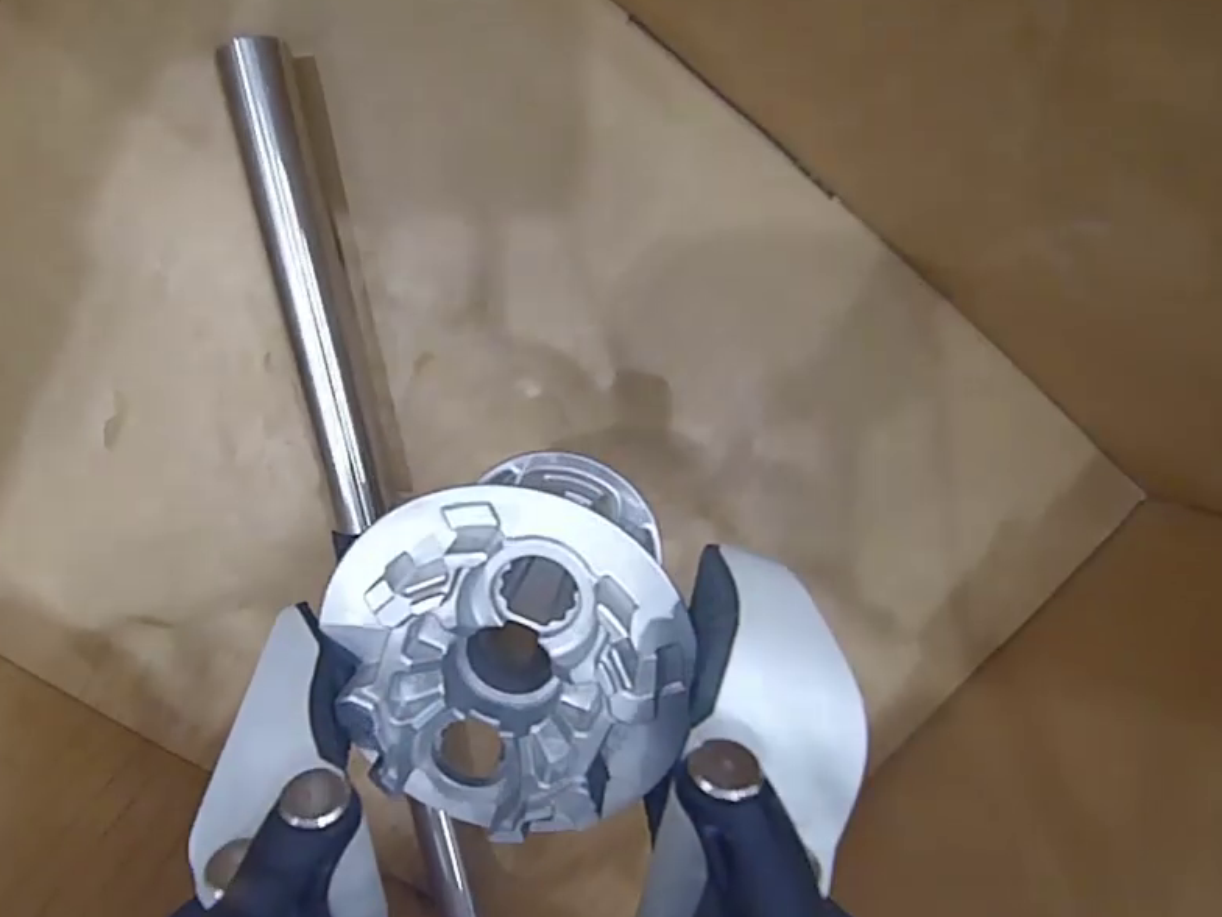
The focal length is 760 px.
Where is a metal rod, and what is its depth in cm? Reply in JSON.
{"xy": [268, 114], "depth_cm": 15.7}
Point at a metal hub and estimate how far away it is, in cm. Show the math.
Location: (580, 641)
Edge pixels: (345, 691), (690, 624)
Apparent size = √((690 - 345)² + (691 - 624)²) = 351 px
Actual size ≈ 5.1 cm
Depth = focal length · actual size / apparent size = 760 · 5.1 / 351 = 11.0 cm
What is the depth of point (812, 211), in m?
0.179
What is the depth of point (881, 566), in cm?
21.1
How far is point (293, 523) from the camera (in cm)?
20.5
